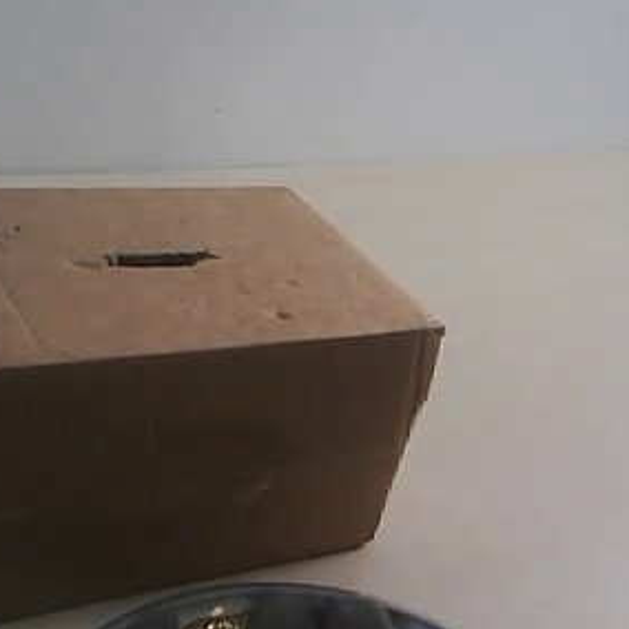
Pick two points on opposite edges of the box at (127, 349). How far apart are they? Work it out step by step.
Actual span ≈ 16.7 cm
Opposite edges: (127, 189), (127, 592)
Apparent span = 592 − 189 = 403 px
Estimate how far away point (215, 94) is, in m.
0.786
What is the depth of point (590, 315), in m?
0.723
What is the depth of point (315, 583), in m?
0.431
